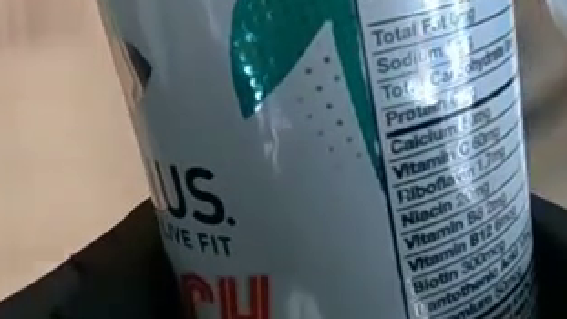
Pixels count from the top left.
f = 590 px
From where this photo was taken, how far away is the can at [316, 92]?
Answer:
61 mm
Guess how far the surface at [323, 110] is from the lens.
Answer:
62 mm
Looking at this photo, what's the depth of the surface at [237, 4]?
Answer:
60 mm
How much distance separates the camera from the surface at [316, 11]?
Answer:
59 mm
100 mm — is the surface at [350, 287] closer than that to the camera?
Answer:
yes
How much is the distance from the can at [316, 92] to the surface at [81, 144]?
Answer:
279 mm
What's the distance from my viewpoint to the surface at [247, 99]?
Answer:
62 mm
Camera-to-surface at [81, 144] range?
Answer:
318 mm
